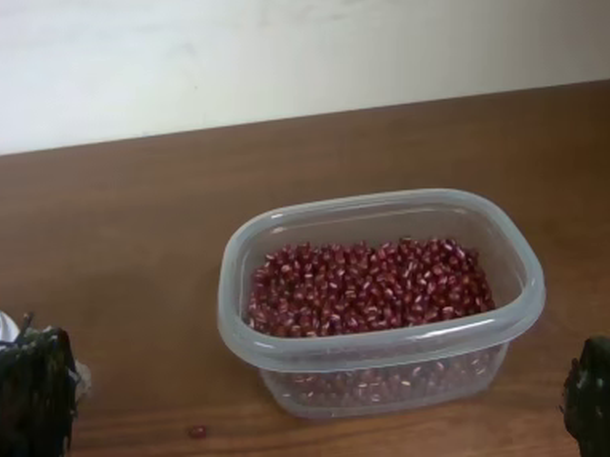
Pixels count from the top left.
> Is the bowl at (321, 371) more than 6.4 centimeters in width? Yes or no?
yes
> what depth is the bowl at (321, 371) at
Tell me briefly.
From the viewpoint of this photo, the bowl at (321, 371) is 22 centimeters away.
